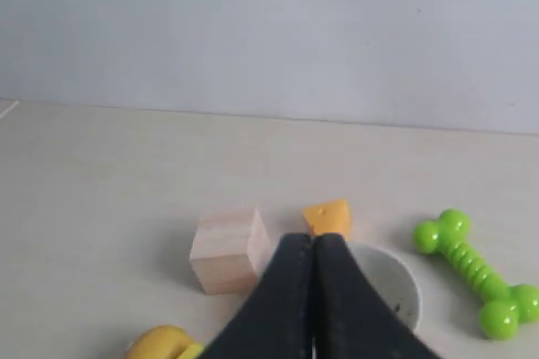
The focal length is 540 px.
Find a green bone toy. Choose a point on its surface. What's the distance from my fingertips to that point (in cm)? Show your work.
Where the fingertips would meet: at (315, 276), depth: about 12.0 cm
Green bone toy: at (509, 306), depth: about 46.1 cm
Ahead = object depth - fingertip depth = 46.1 - 12.0 = 34.1 cm
Right of the fingertips: about 16.8 cm
Down from the fingertips: about 12.1 cm
Straight-line distance = sqrt(ahead^2 + right^2 + down^2) = sqrt(34.1^2 + 16.8^2 + 12.1^2) = 39.9 cm
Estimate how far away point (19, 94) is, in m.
1.028
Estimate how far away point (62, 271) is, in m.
0.652
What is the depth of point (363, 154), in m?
0.691
